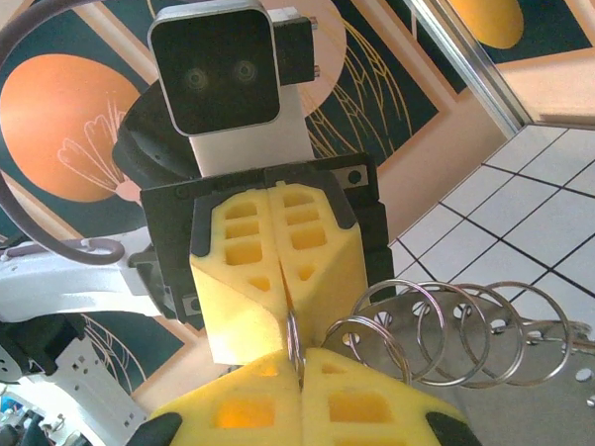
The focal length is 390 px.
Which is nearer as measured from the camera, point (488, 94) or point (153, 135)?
point (153, 135)

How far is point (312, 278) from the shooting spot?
0.10 m

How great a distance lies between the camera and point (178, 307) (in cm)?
17.7

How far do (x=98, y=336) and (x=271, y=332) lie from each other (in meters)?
0.86

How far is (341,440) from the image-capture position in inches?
2.23

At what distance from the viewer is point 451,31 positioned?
67.2 centimetres

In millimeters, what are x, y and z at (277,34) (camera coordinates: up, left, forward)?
(69, 7, 143)

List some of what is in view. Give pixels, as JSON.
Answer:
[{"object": "perforated plate", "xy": [560, 401]}]

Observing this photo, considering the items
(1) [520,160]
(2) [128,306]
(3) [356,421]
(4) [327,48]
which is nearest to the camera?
(3) [356,421]

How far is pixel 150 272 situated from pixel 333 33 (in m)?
0.57

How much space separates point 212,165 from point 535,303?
1.296 feet

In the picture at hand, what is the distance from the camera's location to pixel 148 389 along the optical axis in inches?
34.24

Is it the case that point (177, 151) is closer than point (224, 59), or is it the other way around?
point (224, 59)

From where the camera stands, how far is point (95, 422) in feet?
1.49

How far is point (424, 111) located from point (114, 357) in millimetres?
817

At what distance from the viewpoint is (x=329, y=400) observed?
6.8cm

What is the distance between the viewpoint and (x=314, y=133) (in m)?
0.73

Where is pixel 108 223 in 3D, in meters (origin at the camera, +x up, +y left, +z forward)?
(0.000, 0.367, 0.752)
